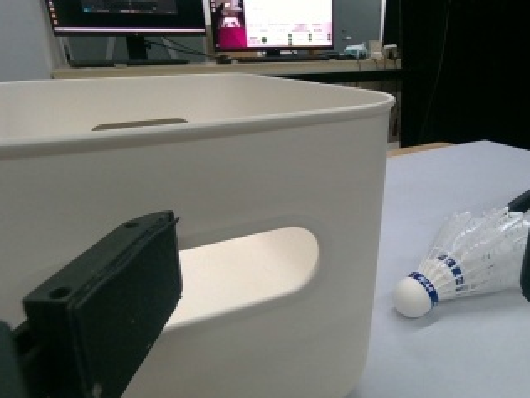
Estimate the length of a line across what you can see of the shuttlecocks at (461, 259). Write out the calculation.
Actual size ≈ 5.9 cm
Opposite edges: (449, 219), (472, 294)
Apparent size = √((472 - 449)² + (294 - 219)²) = 78 px
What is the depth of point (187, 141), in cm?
9.5
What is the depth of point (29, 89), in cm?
27.0
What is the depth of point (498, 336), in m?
0.226
